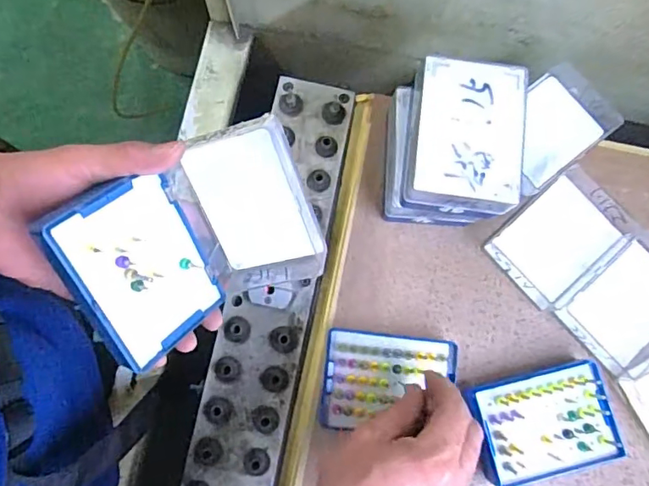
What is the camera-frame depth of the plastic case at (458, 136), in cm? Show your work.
Edges: (474, 61), (460, 210)
Real size across the view ≈ 11.4 cm
Apparent size = sqrt((474 - 460)^2 + (210 - 61)^2) = 150 px
Focal length ≈ 520 px
Depth = focal length * real size / apparent size = 520 * 11.4 / 150 = 39.5 cm
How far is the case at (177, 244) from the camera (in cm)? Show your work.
Edges: (73, 298), (298, 173)
Real size across the view ≈ 16.3 cm
Apparent size = sqrt((298 - 73)^2 + (298 - 173)^2) = 257 px
Depth = focal length * real size / apparent size = 520 * 16.3 / 257 = 33.0 cm
